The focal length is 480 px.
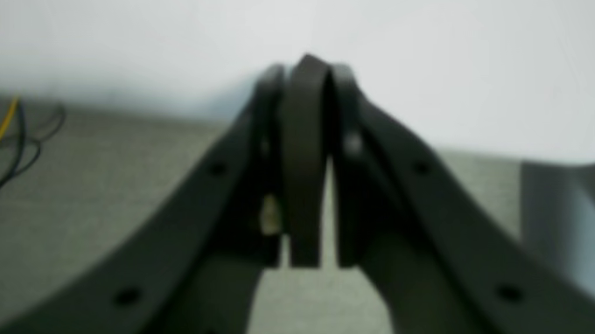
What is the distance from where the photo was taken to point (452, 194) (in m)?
0.076

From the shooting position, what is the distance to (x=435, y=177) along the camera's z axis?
0.080 metres

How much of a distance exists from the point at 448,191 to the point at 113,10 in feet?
0.350

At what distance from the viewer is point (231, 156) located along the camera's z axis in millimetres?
88

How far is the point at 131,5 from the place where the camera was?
13.4 cm

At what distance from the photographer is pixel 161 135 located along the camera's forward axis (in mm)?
883

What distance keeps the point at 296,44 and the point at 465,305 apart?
3.57 inches

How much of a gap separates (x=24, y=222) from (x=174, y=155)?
0.936 feet

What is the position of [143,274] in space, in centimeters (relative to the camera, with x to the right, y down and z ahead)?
(-2.0, 1.3, 6.4)

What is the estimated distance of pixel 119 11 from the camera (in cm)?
13.4

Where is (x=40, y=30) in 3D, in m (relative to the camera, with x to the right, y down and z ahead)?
(-0.072, -0.039, 0.135)

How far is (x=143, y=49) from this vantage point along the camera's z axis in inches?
5.42

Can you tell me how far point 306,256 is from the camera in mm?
98

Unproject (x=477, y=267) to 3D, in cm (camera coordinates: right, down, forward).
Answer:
(2.3, 1.3, 6.2)

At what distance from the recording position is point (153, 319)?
57 millimetres

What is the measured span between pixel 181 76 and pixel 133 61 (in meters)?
0.014

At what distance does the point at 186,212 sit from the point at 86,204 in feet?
2.991

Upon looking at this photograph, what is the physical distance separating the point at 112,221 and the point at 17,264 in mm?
184
